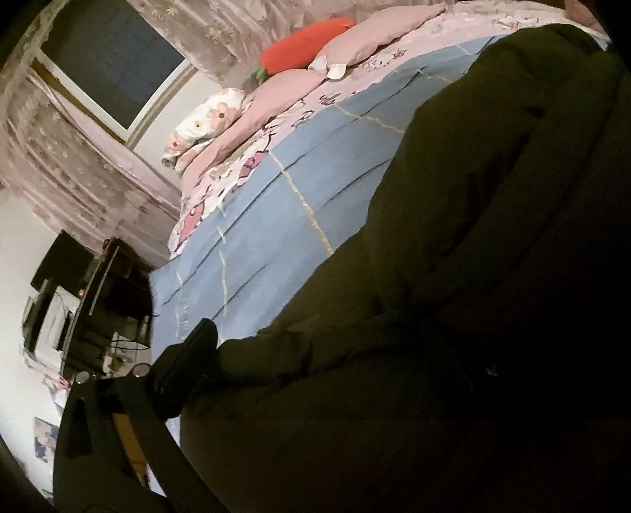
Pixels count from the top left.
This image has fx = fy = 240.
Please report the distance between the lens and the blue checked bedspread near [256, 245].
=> 311 mm
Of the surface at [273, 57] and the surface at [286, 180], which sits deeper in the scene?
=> the surface at [273, 57]
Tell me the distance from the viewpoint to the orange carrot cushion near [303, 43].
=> 736 mm
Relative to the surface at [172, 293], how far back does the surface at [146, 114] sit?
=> 420 mm
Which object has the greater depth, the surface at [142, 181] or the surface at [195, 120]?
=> the surface at [142, 181]
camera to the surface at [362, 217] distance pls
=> 216 mm
